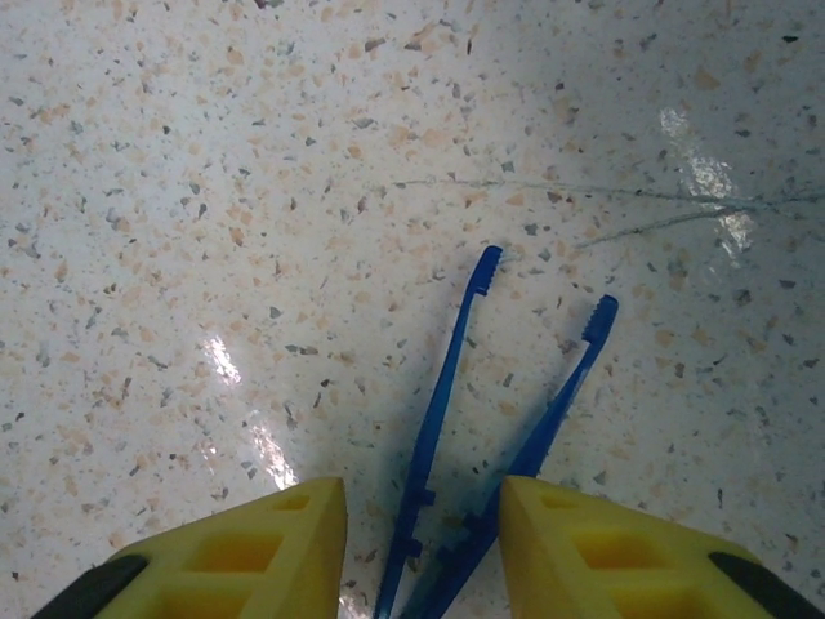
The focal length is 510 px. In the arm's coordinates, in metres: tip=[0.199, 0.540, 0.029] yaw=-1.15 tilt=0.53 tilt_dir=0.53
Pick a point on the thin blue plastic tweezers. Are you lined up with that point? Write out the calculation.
Thin blue plastic tweezers: pixel (417, 497)
Going straight down, the gripper lands at: (425, 484)
Error right in the image ≈ -0.002 m
Error up in the image ≈ -0.002 m
Image right, in the arm's axes = (cos(yaw), sin(yaw)) = (cos(-1.15), sin(-1.15)) = (0.408, -0.913)
Image up, in the arm's axes = (-sin(yaw), cos(yaw)) = (0.913, 0.408)
Move = error right × image right + error up × image up = -0.002 × (0.408, -0.913) + (-0.002) × (0.913, 0.408) = (-0.003, 0.001) m
Target = tip + move = (0.199, 0.540) + (-0.003, 0.001) = (0.196, 0.541) m
Length of the move = √((-0.003)² + 0.001²) = 0.003 m
Lined up (within 0.02 m)? 0.003 < 0.02, so yes
